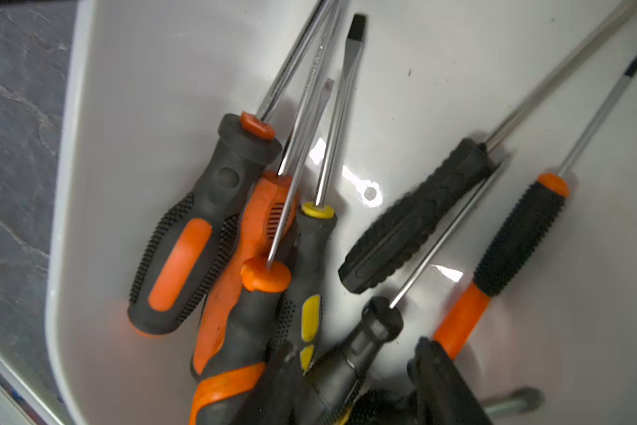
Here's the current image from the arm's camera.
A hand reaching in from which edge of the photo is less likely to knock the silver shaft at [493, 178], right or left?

left

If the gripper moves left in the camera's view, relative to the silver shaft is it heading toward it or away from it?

away from it

